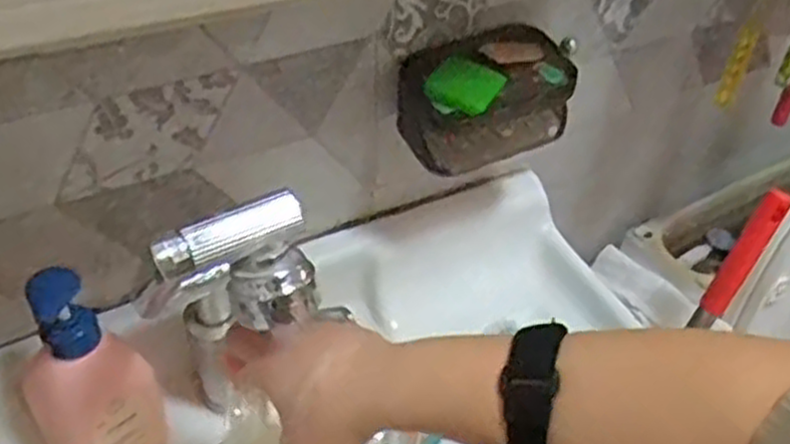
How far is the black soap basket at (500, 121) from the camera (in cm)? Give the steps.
Opposite edges: (397, 127), (578, 72)
Real span ≈ 15.3 cm
Span in pixels = √((578 - 397)² + (127 - 72)²) = 189 px
Focal length ≈ 790 px
Distance = focal length × real span / span in pixels = 790 × 15.3 / 189 = 64.0 cm
